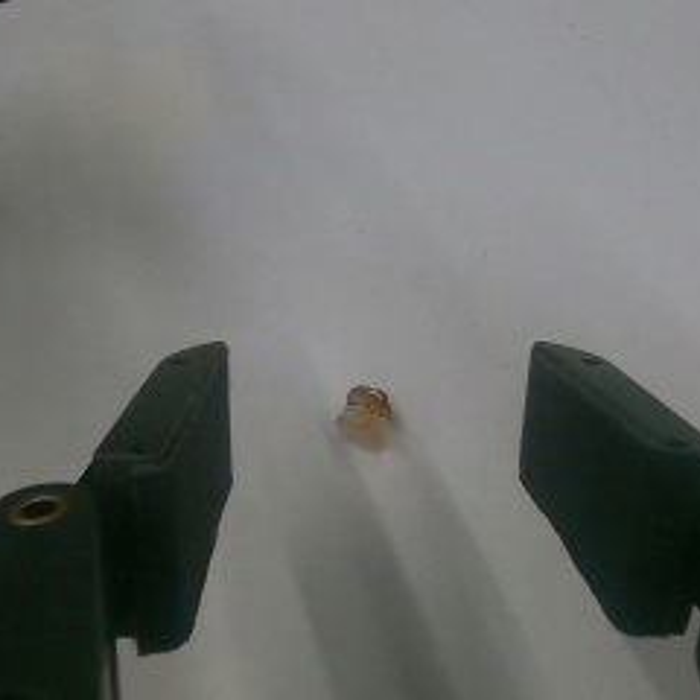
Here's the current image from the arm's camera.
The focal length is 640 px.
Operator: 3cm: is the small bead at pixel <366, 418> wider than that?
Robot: no
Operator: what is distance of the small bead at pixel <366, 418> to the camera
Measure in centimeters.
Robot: 13.7cm
